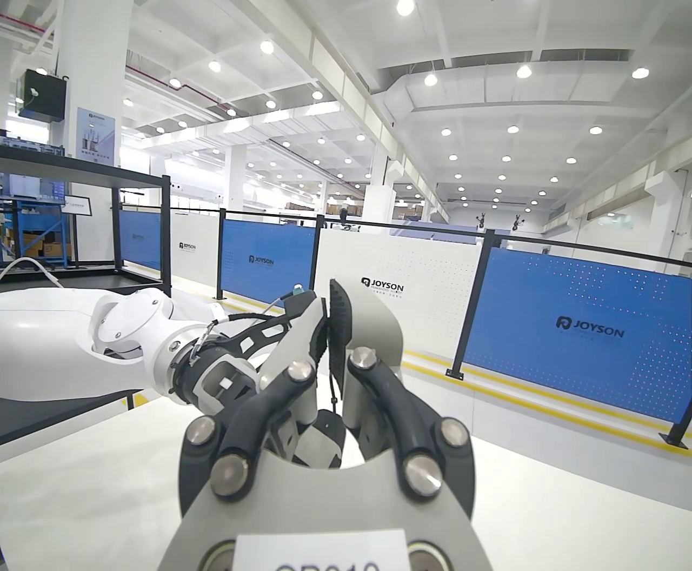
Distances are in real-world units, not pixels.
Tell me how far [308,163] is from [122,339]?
6549mm

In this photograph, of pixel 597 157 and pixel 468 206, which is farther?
pixel 468 206

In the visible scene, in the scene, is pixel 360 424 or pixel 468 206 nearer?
pixel 360 424

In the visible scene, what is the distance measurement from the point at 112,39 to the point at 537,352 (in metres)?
4.489

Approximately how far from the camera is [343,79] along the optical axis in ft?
11.645

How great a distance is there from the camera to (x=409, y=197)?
644.0 cm

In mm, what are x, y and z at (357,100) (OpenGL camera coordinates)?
(317, 2855, -3904)

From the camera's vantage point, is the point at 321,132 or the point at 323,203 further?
the point at 323,203

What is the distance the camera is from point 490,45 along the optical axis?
280.0 centimetres

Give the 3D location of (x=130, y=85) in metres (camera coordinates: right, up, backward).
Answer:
(-3.234, 3.171, -3.807)

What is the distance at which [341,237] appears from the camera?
2144 mm

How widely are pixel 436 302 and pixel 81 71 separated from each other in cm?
365.2

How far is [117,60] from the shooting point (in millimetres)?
2289

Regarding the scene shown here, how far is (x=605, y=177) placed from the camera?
13.955ft

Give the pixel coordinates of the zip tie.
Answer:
[333,387]

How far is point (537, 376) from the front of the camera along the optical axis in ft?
5.671

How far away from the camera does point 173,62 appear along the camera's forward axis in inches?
140.13

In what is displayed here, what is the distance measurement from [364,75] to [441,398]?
4.439 m
